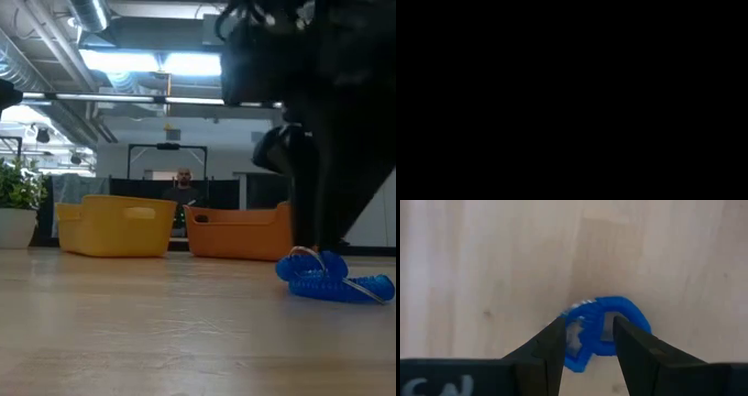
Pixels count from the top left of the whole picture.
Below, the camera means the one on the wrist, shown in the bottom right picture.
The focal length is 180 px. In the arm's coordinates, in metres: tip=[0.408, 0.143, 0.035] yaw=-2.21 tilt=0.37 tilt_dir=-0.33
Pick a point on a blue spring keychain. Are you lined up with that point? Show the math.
Blue spring keychain: at (601, 326)
Spot straight below the gripper: (591, 323)
Gap right in the picture ≈ 0.006 m
Gap up in the picture ≈ -0.002 m
Picture right, in the arm's axes = (cos(yaw), sin(yaw)) = (cos(-2.21), sin(-2.21)) = (-0.597, -0.803)
Picture up, in the arm's axes = (-sin(yaw), cos(yaw)) = (0.803, -0.597)
Move = gap right · picture right + gap up · picture up = 0.006 · (-0.597, -0.803) + (-0.002) · (0.803, -0.597) = (-0.005, -0.004) m
New position = tip + move = (0.408, 0.143) + (-0.005, -0.004) = (0.403, 0.139) m
Distance to move = √((-0.005)² + (-0.004)²) = 0.006 m
Lined up (within 0.02 m)? 0.006 < 0.02, so yes
